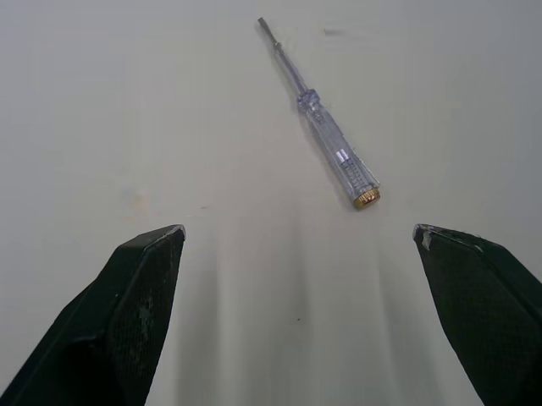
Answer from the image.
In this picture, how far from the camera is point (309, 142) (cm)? 17.3 centimetres
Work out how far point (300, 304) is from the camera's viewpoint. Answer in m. 0.143 metres
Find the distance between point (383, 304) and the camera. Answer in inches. 5.7 inches
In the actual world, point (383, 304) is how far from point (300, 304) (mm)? 36 millimetres
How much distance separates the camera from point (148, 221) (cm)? 15.1 centimetres
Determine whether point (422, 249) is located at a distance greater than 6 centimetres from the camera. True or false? true
